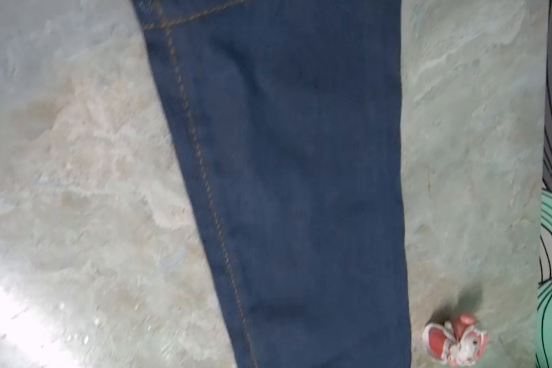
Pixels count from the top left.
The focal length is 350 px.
1. If the denim near (274, 38) should be pushed toward the small pink toy near (456, 341), do the fingers go on its left or right side in the camera image? Format: JSON
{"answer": "left"}
2. If y counts upward from the bottom of the image, does min(y of the denim near (274, 38), y of the small pink toy near (456, 341)) equal the y of the denim near (274, 38)? Format: JSON
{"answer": "no"}
3. If the robot must leave behind whichever item appears nearer the top of the photo, which of the small pink toy near (456, 341) or the denim near (274, 38) does it take? Format: JSON
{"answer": "the small pink toy"}
4. Which horizontal direction in the image must a gripper holding the small pink toy near (456, 341) go to deliver it to the denim near (274, 38), left or right? Format: JSON
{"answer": "left"}
